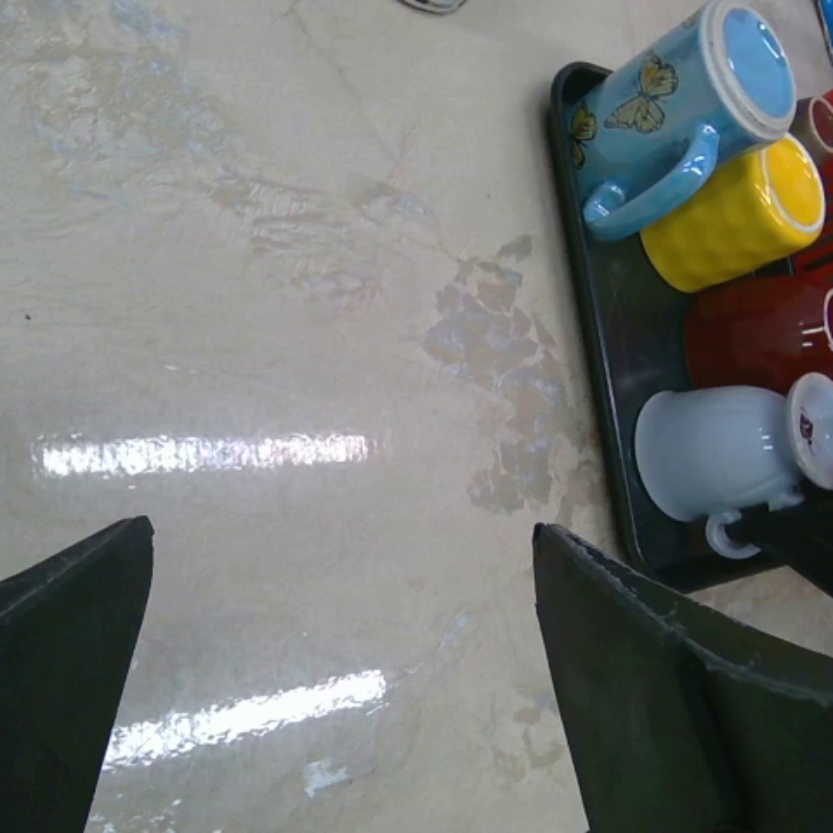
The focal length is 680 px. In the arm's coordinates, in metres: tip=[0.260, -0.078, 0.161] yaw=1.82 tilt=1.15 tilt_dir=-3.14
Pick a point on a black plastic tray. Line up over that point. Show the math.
Black plastic tray: at (630, 311)
Spot straight below the gripper: (176, 559)
Offset right in the image ≈ 0.288 m
Offset up in the image ≈ 0.170 m
Image right, in the arm's axes = (cos(yaw), sin(yaw)) = (cos(1.82), sin(1.82)) = (-0.247, 0.969)
Image up, in the arm's axes = (-sin(yaw), cos(yaw)) = (-0.969, -0.247)
Move = offset right * image right + offset up * image up = 0.288 * (-0.247, 0.969) + 0.170 * (-0.969, -0.247) = (-0.236, 0.237) m
Goal = tip + move = (0.260, -0.078) + (-0.236, 0.237) = (0.024, 0.159) m
Length of the move = sqrt((-0.236)^2 + 0.237^2) = 0.334 m
Lined up already (within 0.02 m)? 0.334 >= 0.02, so no
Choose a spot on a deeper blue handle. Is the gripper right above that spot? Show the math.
Deeper blue handle: at (615, 217)
Spot straight below the gripper: (176, 559)
Offset right in the image ≈ 0.227 m
Offset up in the image ≈ 0.198 m
Image right, in the arm's axes = (cos(yaw), sin(yaw)) = (cos(1.82), sin(1.82)) = (-0.247, 0.969)
Image up, in the arm's axes = (-sin(yaw), cos(yaw)) = (-0.969, -0.247)
Move = offset right * image right + offset up * image up = 0.227 * (-0.247, 0.969) + 0.198 * (-0.969, -0.247) = (-0.248, 0.171) m
Goal = tip + move = (0.260, -0.078) + (-0.248, 0.171) = (0.012, 0.093) m
Length of the move = sqrt((-0.248)^2 + 0.171^2) = 0.301 m
Lined up (within 0.02 m)? 0.301 >= 0.02, so no
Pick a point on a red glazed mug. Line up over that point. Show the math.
Red glazed mug: at (760, 330)
Spot straight below the gripper: (176, 559)
Offset right in the image ≈ 0.355 m
Offset up in the image ≈ 0.153 m
Image right, in the arm's axes = (cos(yaw), sin(yaw)) = (cos(1.82), sin(1.82)) = (-0.247, 0.969)
Image up, in the arm's axes = (-sin(yaw), cos(yaw)) = (-0.969, -0.247)
Move = offset right * image right + offset up * image up = 0.355 * (-0.247, 0.969) + 0.153 * (-0.969, -0.247) = (-0.236, 0.306) m
Goal = tip + move = (0.260, -0.078) + (-0.236, 0.306) = (0.024, 0.228) m
Length of the move = sqrt((-0.236)^2 + 0.306^2) = 0.386 m
Lined up already (within 0.02 m)? 0.386 >= 0.02, so no
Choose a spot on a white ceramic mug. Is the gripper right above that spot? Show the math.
White ceramic mug: at (722, 452)
Spot straight below the gripper: (176, 559)
Offset right in the image ≈ 0.290 m
Offset up in the image ≈ 0.065 m
Image right, in the arm's axes = (cos(yaw), sin(yaw)) = (cos(1.82), sin(1.82)) = (-0.247, 0.969)
Image up, in the arm's axes = (-sin(yaw), cos(yaw)) = (-0.969, -0.247)
Move = offset right * image right + offset up * image up = 0.290 * (-0.247, 0.969) + 0.065 * (-0.969, -0.247) = (-0.135, 0.265) m
Goal = tip + move = (0.260, -0.078) + (-0.135, 0.265) = (0.125, 0.187) m
Length of the move = sqrt((-0.135)^2 + 0.265^2) = 0.297 m
Lined up (within 0.02 m)? 0.297 >= 0.02, so no
